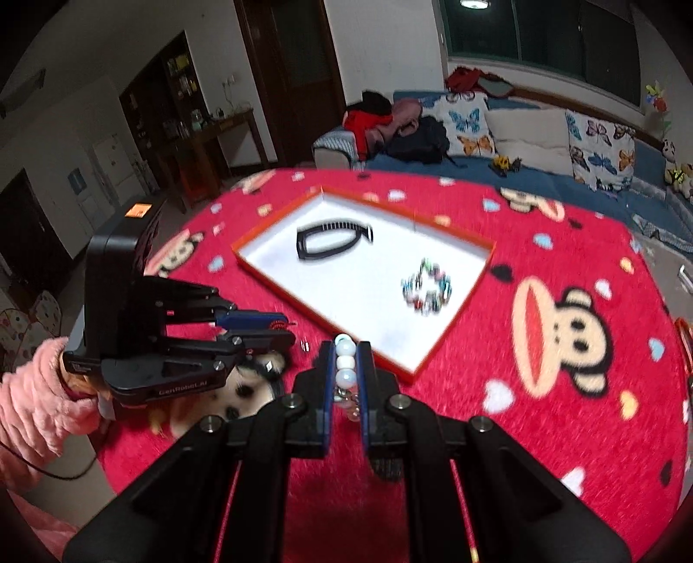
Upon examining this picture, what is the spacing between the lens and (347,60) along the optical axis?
1509 millimetres

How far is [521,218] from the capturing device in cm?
34.5

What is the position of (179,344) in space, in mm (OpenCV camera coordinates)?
(-110, 40, 144)

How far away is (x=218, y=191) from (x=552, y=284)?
255.1 cm

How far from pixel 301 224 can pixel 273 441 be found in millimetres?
382

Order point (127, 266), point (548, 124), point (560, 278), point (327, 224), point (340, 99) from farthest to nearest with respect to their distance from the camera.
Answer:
point (340, 99) > point (548, 124) > point (327, 224) > point (560, 278) > point (127, 266)

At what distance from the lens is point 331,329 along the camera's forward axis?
10.11 inches

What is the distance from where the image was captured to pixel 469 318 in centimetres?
25.3

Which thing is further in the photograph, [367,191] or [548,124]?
[548,124]

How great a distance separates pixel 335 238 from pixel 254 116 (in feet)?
8.488

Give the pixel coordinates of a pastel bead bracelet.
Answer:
(346,365)

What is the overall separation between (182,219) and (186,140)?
3.048 ft

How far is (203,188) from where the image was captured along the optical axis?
246.7 centimetres

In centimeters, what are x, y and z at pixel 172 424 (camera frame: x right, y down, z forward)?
(-18.8, 15.2, 20.7)

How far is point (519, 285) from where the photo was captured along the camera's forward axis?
0.265 meters

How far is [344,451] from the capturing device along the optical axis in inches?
7.17

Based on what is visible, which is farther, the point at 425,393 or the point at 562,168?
the point at 562,168

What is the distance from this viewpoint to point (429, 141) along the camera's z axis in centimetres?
124.6
